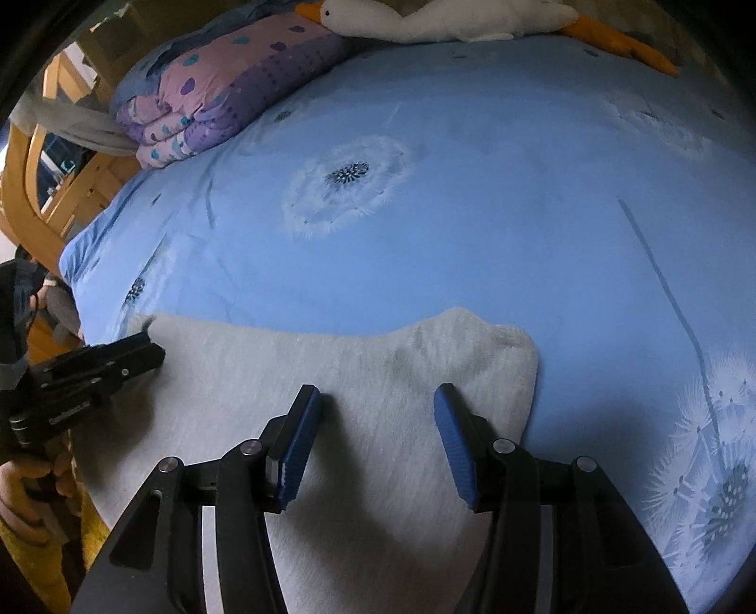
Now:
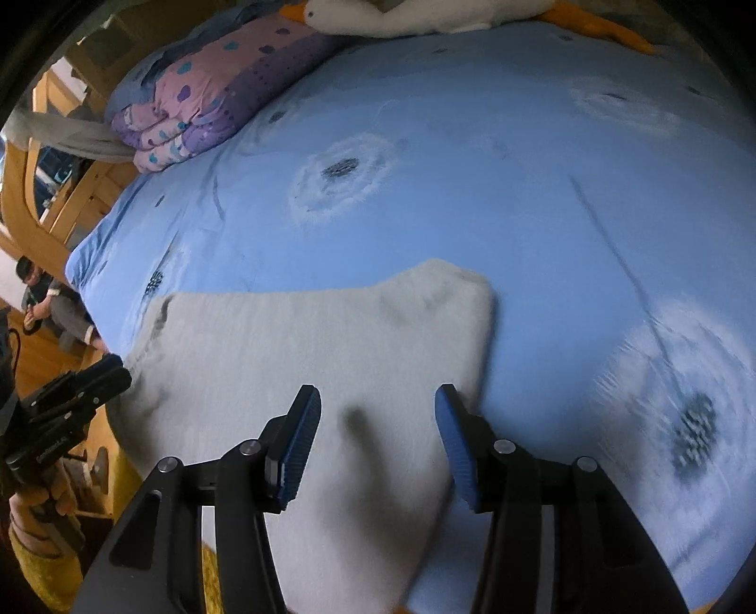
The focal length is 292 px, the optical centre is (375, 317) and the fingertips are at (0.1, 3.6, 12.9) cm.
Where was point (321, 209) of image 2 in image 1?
[319, 221]
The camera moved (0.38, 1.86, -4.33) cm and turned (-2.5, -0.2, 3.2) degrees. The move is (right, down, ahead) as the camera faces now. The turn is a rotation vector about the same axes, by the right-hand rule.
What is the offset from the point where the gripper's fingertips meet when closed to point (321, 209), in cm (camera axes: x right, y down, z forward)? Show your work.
Match in image 1: (319, 221)
Lens distortion: small
Corrected for the turn = (319, 221) rotated by (2.5, 0.2, -3.2) degrees = (314, 210)
Parallax in x = 314 - 321 = -7 px, too small to triangulate
Depth: about 25.7 cm
Right of the camera: about -5.1 cm
Down from the camera: about -10.1 cm
Offset = (right, down, depth) - fingertips = (-5.1, -10.1, 25.7) - (0.1, 3.6, 12.9) = (-5.2, -13.7, 12.8) cm
Between the fingers? no
